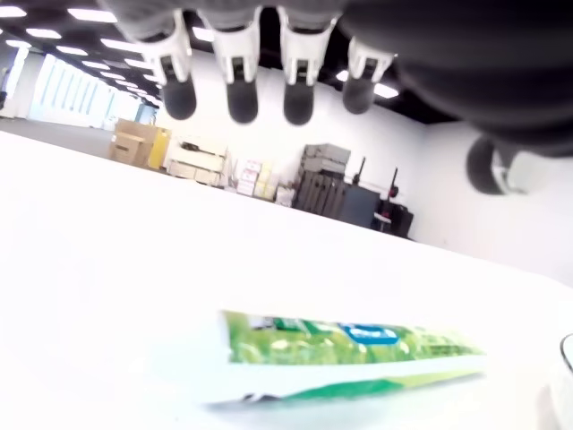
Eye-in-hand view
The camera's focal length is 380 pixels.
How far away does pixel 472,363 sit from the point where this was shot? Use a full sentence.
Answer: The distance between the camera and pixel 472,363 comes out to 5.2 inches.
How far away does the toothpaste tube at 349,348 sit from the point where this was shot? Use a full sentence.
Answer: The distance between the camera and the toothpaste tube at 349,348 comes out to 4.1 inches.
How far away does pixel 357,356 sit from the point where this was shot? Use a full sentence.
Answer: The distance between the camera and pixel 357,356 comes out to 4.0 inches.
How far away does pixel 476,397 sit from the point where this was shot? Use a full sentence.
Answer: The distance between the camera and pixel 476,397 comes out to 4.9 inches.
